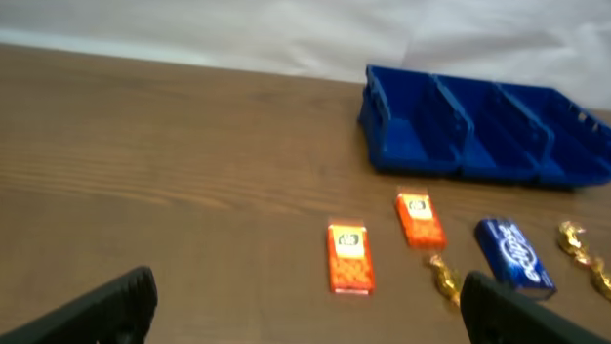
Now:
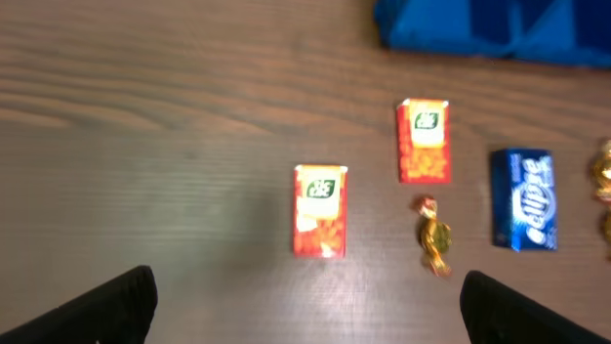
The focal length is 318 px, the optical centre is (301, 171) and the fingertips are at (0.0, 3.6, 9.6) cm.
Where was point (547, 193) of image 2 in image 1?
[524, 247]
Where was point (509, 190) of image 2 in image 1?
[495, 245]
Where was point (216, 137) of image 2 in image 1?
[269, 214]
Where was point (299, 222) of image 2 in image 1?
[334, 261]
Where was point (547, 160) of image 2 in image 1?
[514, 226]
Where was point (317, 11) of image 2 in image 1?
[333, 158]
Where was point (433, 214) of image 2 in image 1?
[442, 264]
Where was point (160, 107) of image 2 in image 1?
[232, 196]
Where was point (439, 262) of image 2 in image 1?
[456, 298]
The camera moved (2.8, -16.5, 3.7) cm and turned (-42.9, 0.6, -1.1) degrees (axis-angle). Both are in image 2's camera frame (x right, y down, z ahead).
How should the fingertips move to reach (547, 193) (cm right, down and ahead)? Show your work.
In image 1: (524, 247)
Lens distortion: small
Corrected for the turn = (524, 247) rotated by (42.9, -0.6, 1.1) degrees = (544, -3)
Parallax in y = -3 - 193 = -196 px
Pixels from centre = -3 - 171 = -174 px
Depth = (focal length · move down - pixels from centre · move ahead) / parallax = (318 · (-16.5) - (-174) · 3.7) / (-196) = (-5247 - (-643.8)) / (-196) = -4603.2 / (-196) = 23.5 cm
Right of the camera ≈ 18.4 cm
Down from the camera ≈ 1.6 cm
Offset = (right, down, depth) - fingertips = (18.4, 1.6, 23.5) - (0.0, 3.6, 9.6) = (18.4, -2.0, 13.9) cm
Between the fingers? no
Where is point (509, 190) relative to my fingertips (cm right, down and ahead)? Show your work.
In image 1: (495, 245)
Lens distortion: small
Corrected for the turn = (495, 245) rotated by (42.9, -0.6, 1.1) degrees = (514, -6)
Parallax in y = -6 - 190 = -196 px
Pixels from centre = -6 - 171 = -177 px
Depth = (focal length · move down - pixels from centre · move ahead) / parallax = (318 · (-16.5) - (-177) · 3.7) / (-196) = (-5247 - (-654.9)) / (-196) = -4592.1 / (-196) = 23.4 cm
Right of the camera = (x - centre x) · depth / focal length = (509 - 301) · 23.4 / 318 = 15.3 cm
Down from the camera = (y - centre y) · depth / focal length = (190 - 171) · 23.4 / 318 = 1.4 cm
Offset = (right, down, depth) - fingertips = (15.3, 1.4, 23.4) - (0.0, 3.6, 9.6) = (15.3, -2.2, 13.8) cm
Between the fingers? no
